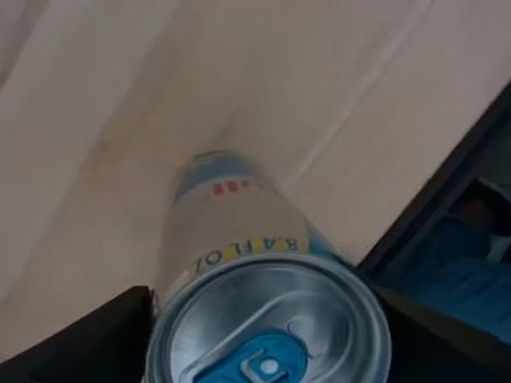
(1) The gripper needs to line up with the slim silver-and-blue beverage can at <254, 329>; what side-to-side move does that take? Answer in a sentence.
Solution: To be in line with the slim silver-and-blue beverage can at <254, 329>, the fingertips should slide 0.004 m to the left.
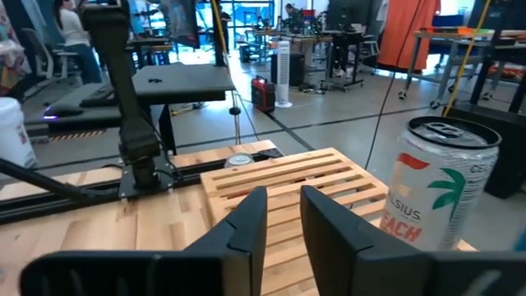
(2) The gripper needs to line up with the white canned beverage; what side-to-side move does that take? Answer in a sentence.
Solution: To be in line with the white canned beverage, the fingertips should slide 0.112 m to the right.
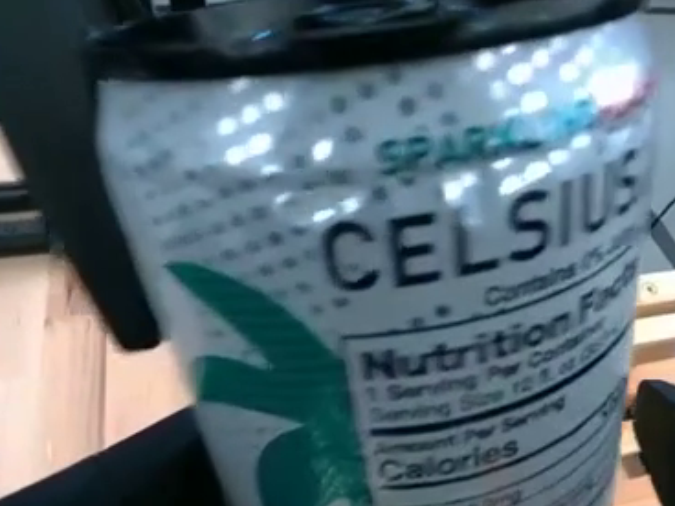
(3) The gripper needs to line up with the can; what side-to-side move does that take? Answer in a sentence.
Solution: To be in line with the can, the fingertips should slide 0.010 m to the left.
